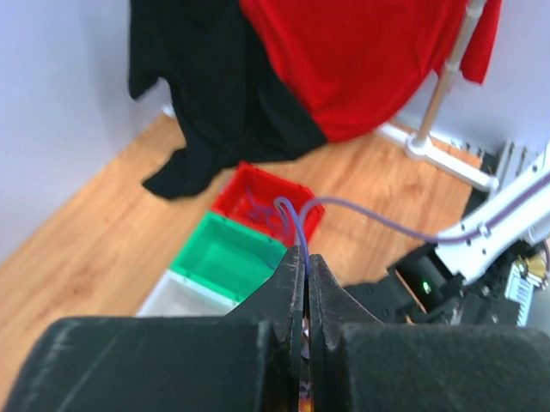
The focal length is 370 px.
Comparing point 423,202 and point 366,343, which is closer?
point 366,343

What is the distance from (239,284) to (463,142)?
64.1 cm

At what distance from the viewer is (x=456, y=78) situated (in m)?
0.79

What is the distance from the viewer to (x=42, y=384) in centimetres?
3.2

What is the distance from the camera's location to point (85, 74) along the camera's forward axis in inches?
26.65

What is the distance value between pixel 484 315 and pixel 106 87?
2.674 feet

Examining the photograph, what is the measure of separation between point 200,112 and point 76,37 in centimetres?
22.6

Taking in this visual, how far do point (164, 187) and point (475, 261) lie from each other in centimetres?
59.2

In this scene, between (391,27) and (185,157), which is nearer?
(391,27)

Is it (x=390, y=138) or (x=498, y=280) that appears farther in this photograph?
(x=390, y=138)

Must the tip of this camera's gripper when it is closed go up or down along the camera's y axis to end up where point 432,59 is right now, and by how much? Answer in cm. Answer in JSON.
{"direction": "up", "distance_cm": 28.2}

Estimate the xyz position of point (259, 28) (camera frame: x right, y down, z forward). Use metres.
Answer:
(-0.027, -0.311, 0.656)

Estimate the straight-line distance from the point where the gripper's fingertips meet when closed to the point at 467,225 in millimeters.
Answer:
312

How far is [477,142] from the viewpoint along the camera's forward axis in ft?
2.90

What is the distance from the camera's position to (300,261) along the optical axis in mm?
125

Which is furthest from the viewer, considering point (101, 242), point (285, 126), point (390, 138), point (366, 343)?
point (390, 138)

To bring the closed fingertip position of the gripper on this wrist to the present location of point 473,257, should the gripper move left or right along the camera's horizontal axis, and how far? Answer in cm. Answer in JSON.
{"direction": "right", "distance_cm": 20.3}

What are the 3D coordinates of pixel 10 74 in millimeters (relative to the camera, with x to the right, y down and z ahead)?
(-384, -192, 573)

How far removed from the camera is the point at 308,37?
0.68m

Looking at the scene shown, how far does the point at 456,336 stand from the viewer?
0.03 metres

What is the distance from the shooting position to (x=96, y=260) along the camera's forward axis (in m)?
0.70

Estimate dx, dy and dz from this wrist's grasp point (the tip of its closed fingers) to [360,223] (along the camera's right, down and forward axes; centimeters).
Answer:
(16.0, 1.5, 58.5)

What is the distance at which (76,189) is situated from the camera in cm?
77.8

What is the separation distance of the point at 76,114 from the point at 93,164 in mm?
117

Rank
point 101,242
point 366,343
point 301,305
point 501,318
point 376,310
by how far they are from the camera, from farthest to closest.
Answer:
point 101,242 > point 501,318 > point 376,310 > point 301,305 > point 366,343

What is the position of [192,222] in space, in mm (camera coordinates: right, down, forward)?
(-158, 33, 741)

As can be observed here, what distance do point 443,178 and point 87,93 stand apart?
28.70 inches
